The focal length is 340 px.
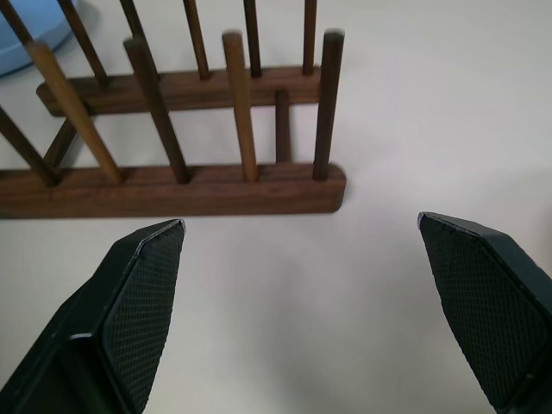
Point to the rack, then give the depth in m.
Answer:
(172, 185), 0.191 m

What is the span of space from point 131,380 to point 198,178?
0.454 ft

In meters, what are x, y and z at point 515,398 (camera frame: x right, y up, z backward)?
(0.046, -0.036, -0.063)

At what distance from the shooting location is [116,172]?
0.188 meters

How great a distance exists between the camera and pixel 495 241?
72 millimetres

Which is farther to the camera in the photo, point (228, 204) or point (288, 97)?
point (288, 97)

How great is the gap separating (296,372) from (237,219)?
0.299 ft

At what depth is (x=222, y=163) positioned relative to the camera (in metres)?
0.233

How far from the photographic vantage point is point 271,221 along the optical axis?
20.4 cm

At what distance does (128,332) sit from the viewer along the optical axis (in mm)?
64

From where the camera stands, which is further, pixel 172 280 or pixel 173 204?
pixel 173 204

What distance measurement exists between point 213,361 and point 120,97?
0.206 meters

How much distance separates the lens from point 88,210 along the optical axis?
201 mm

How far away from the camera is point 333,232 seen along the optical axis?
195 millimetres

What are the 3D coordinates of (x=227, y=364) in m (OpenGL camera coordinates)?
(-0.020, -0.071, -0.153)

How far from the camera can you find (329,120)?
157 mm

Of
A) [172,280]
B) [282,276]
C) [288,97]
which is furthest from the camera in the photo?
[288,97]
